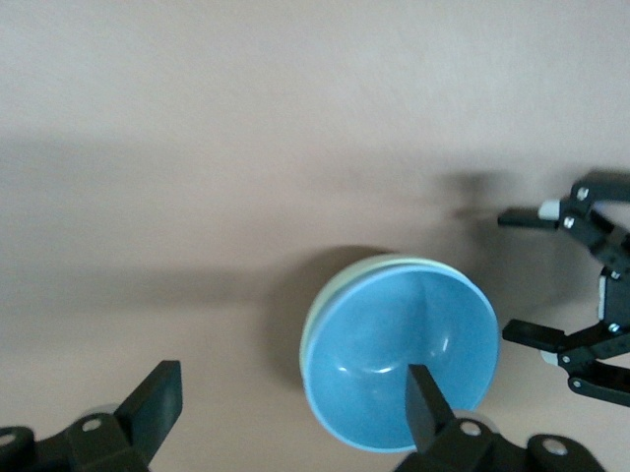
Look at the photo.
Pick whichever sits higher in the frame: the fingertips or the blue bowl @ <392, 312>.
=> the blue bowl @ <392, 312>
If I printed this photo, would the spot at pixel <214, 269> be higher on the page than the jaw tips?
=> yes
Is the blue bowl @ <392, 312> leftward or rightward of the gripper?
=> right
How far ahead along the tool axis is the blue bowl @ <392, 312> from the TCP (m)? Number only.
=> 0.127
